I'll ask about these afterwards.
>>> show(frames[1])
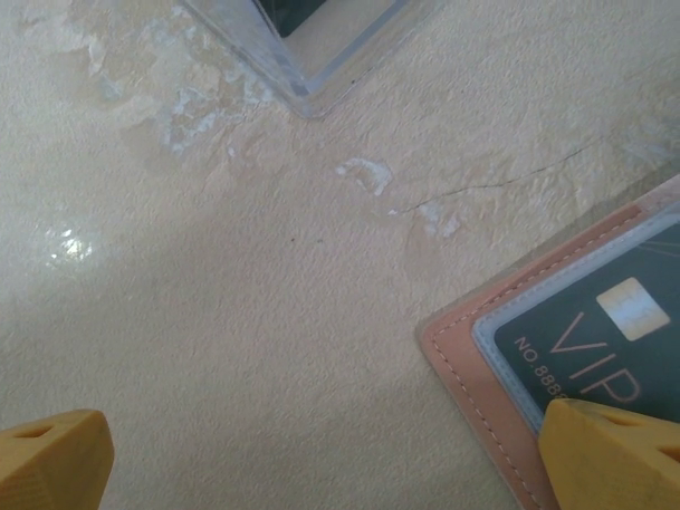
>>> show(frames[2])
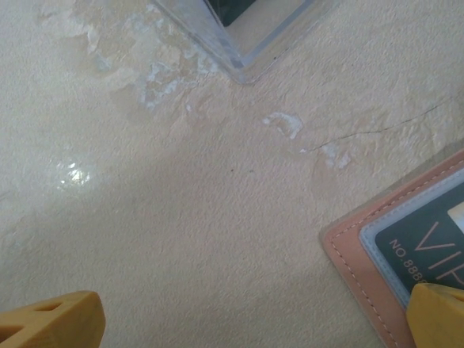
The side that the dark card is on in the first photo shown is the right.
